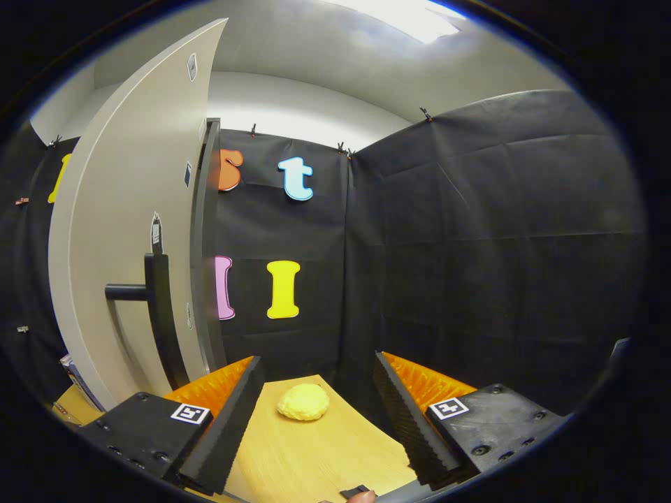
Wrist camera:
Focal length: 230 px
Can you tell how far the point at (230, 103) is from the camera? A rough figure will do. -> 0.86 m
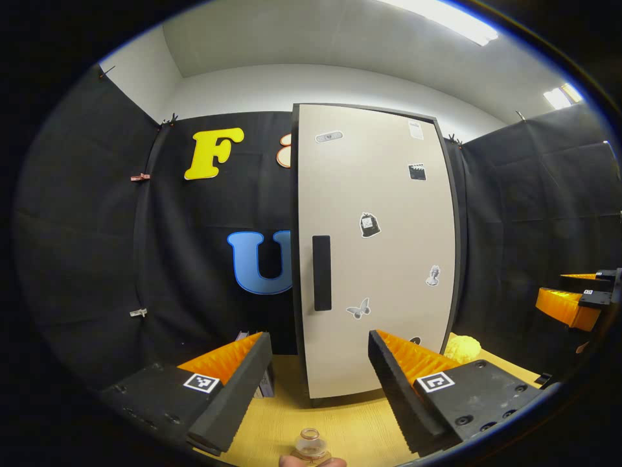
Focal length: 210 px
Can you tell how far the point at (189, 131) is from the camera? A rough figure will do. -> 0.82 m
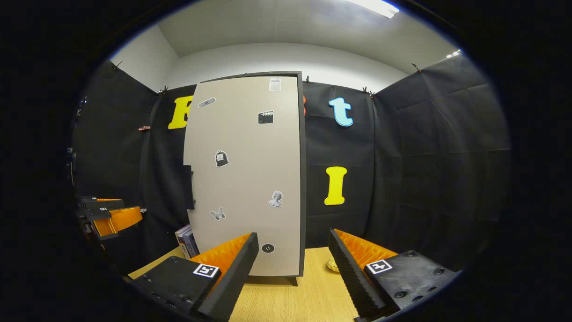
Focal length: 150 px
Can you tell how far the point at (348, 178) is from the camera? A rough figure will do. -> 0.96 m
